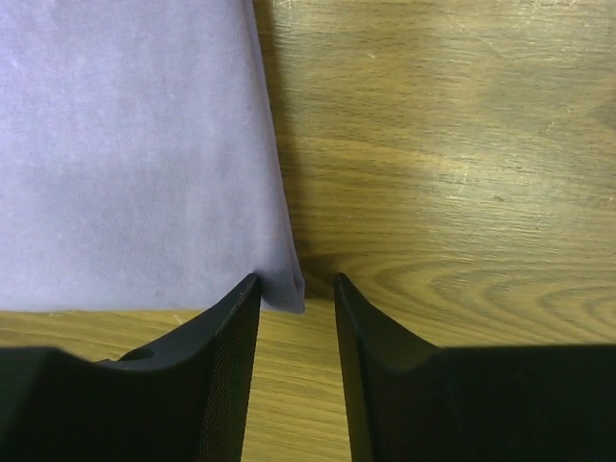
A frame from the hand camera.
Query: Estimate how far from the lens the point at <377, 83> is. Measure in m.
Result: 0.115 meters
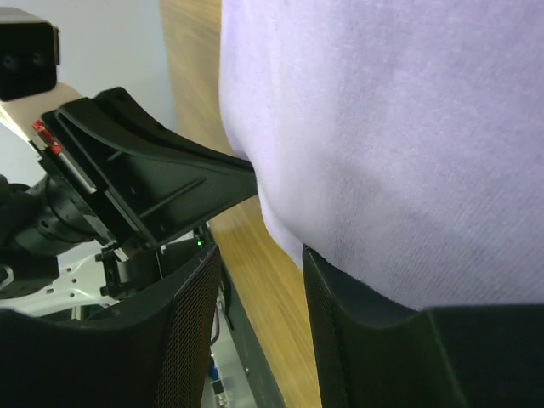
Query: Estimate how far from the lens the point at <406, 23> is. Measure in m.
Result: 0.087 meters
